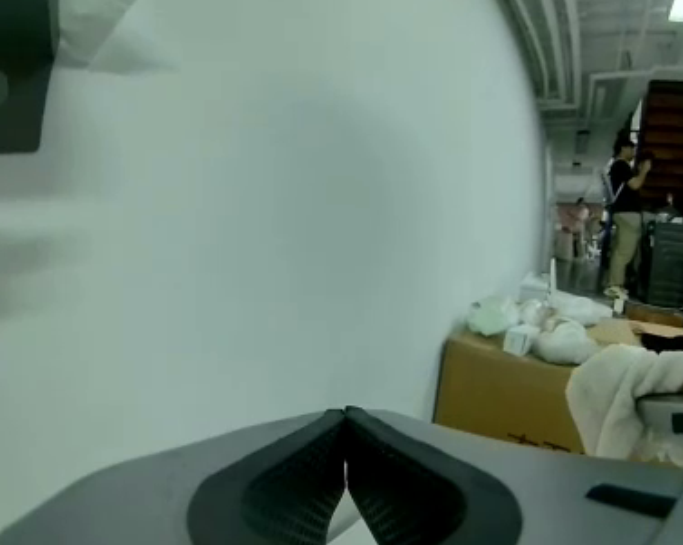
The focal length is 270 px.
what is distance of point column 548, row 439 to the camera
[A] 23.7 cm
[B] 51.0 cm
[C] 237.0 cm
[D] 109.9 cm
[B] 51.0 cm
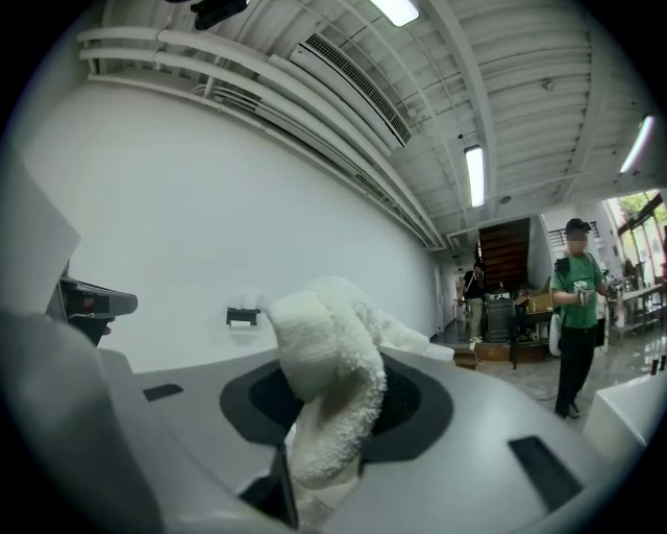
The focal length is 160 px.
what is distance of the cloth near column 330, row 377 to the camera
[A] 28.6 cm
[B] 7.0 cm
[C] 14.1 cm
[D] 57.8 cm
[B] 7.0 cm
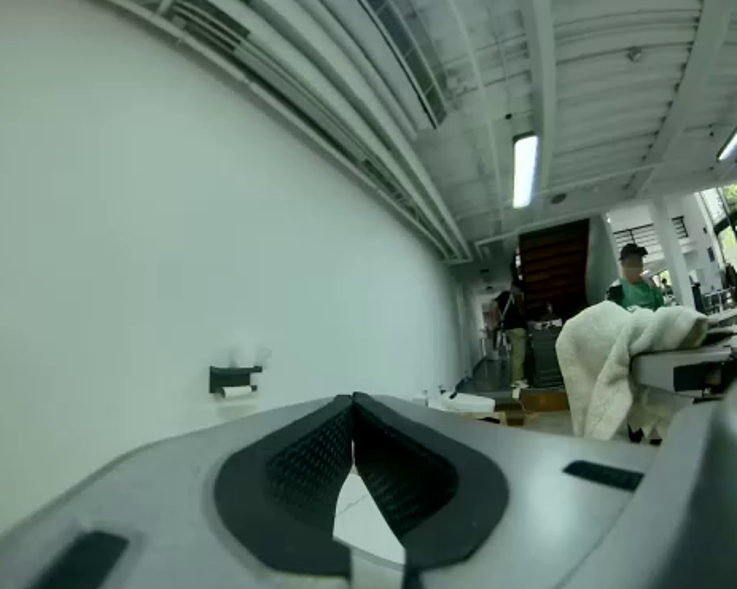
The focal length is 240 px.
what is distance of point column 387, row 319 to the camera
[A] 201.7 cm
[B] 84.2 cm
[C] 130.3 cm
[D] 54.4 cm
[A] 201.7 cm
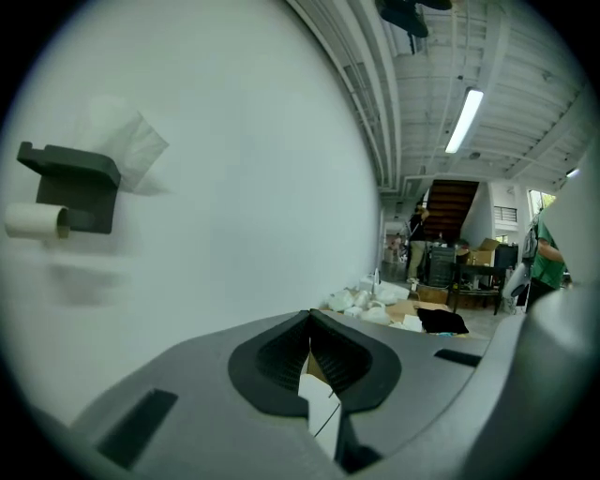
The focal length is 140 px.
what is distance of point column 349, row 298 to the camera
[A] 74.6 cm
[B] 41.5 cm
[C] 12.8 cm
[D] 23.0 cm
[A] 74.6 cm
